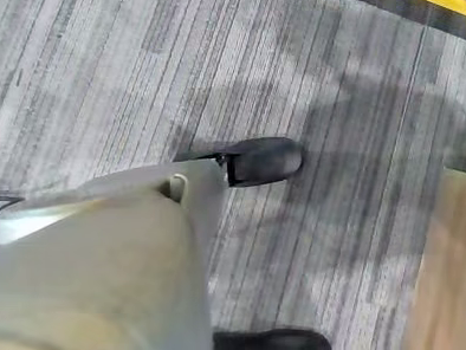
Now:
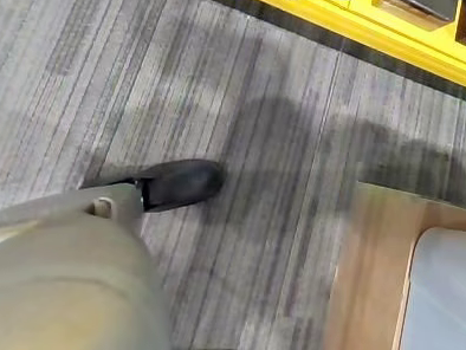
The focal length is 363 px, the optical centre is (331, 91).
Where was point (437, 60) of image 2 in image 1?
out of view
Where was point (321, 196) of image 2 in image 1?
[404, 182]
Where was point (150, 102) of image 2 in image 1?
[235, 79]
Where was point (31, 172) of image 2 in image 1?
[131, 144]
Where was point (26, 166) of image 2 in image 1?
[127, 138]
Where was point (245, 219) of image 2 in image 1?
[326, 200]
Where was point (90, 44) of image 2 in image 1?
[179, 23]
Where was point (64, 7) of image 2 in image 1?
out of view
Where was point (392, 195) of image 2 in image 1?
out of view
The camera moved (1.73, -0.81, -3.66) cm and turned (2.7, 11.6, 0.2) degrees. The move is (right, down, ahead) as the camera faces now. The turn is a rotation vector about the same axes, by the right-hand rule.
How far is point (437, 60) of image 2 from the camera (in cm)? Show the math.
Match in image 1: out of view, so can't triangulate
Depth by eye ≈ 51.3 cm
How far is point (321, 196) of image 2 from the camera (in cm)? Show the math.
Match in image 1: (404, 182)
Lens distortion: small
With the camera's turn undone = (404, 182) rotated by (-2.7, -11.6, -0.2) degrees = (330, 198)
Parallax in x = 330 − 321 = 9 px, too small to triangulate
Depth by eye ≈ 63.2 cm
